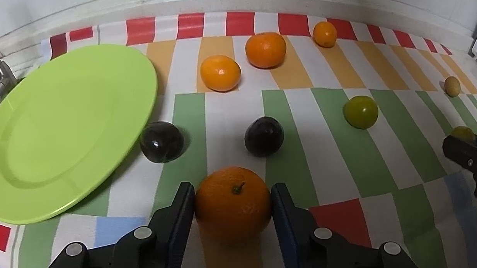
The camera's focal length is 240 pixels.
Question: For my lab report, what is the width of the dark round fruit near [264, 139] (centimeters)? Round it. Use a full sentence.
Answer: The real width of the dark round fruit near [264, 139] is roughly 3 centimeters.

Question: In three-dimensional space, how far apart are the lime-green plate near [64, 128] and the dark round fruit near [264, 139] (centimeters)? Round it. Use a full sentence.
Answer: The vector from the lime-green plate near [64, 128] to the dark round fruit near [264, 139] has a length of 18 centimeters.

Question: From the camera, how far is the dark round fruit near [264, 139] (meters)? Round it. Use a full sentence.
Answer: The dark round fruit near [264, 139] appears at a camera distance of 0.15 meters.

